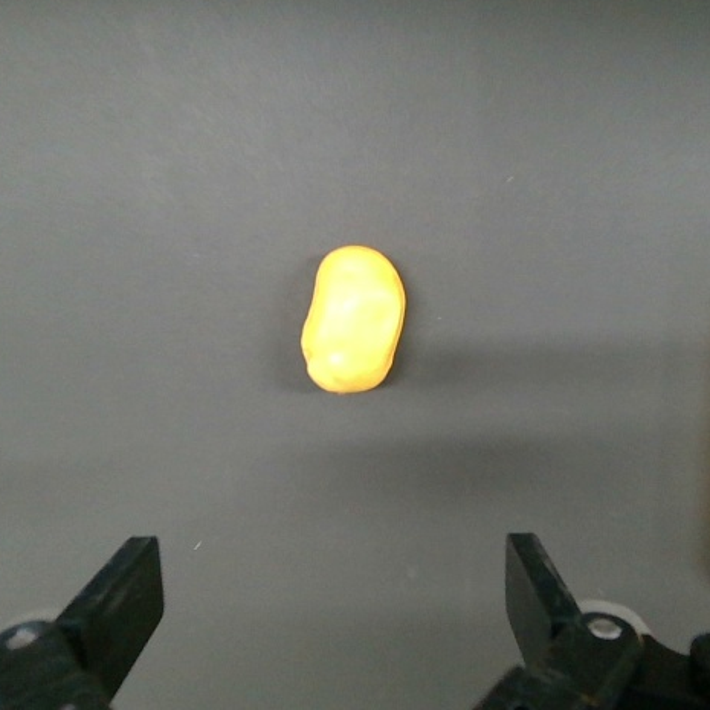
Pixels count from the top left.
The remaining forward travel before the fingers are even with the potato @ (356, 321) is 0.202 meters.
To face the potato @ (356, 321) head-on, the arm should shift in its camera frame up.
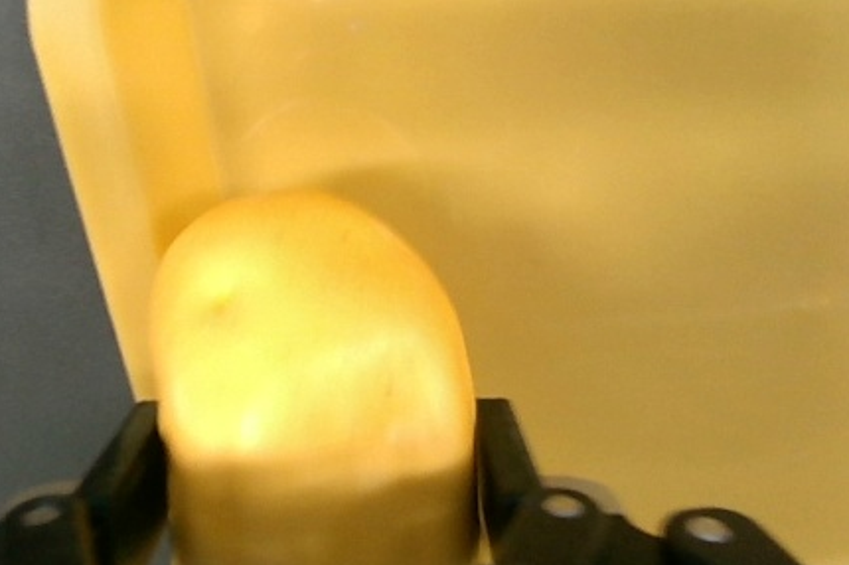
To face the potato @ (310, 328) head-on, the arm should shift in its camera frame up.
